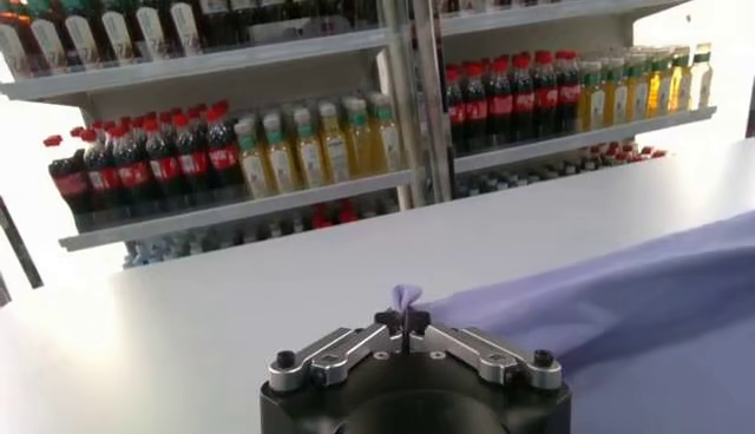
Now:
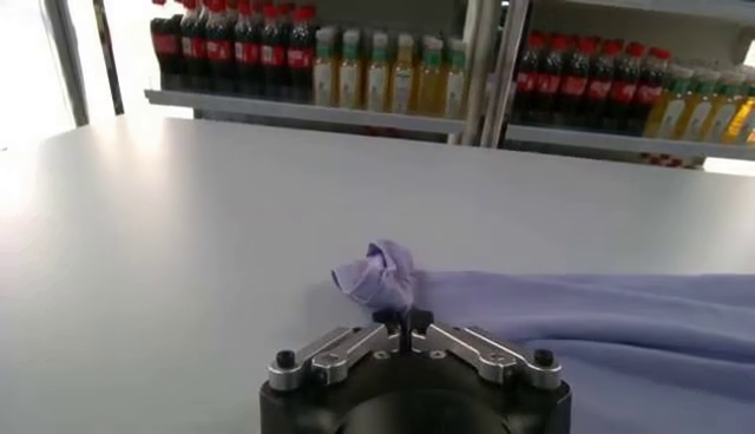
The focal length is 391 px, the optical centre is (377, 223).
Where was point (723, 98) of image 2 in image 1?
[634, 78]
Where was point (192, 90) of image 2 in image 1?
[115, 223]
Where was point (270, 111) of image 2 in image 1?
[208, 219]
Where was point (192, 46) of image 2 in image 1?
[103, 178]
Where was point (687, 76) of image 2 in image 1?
[597, 68]
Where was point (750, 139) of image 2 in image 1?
[670, 107]
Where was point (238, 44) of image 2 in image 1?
[154, 162]
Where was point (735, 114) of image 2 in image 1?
[649, 89]
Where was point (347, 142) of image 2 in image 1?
[302, 245]
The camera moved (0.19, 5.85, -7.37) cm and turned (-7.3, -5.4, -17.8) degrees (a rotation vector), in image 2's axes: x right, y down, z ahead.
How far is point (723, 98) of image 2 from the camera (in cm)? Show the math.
Same point in image 1: (634, 78)
Lens distortion: small
Without the rotation = (634, 78) rotated by (7.3, 5.4, 17.8) degrees = (749, 110)
Disparity in x = 749 - 723 = 26 px
Pixels from centre = 749 - 377 = 372 px
Depth = (focal length * move right - pixels from centre * move ahead) / disparity = (391 * 0.19 - 372 * (-7.37)) / 26 = (74.29 - (-2741.64)) / 26 = 2815.93 / 26 = 108.3 cm
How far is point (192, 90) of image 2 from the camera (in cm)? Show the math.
Same point in image 1: (115, 223)
Lens distortion: small
Without the rotation = (115, 223) rotated by (7.3, 5.4, 17.8) degrees = (180, 103)
Disparity in y = 103 - 90 = 13 px
Pixels from centre = 103 - 223 = -120 px
Depth = (focal length * move down - pixels from centre * move ahead) / disparity = (391 * 5.85 - (-120) * (-7.37)) / 13 = (2287.35 - 884.4) / 13 = 1402.95 / 13 = 107.9 cm
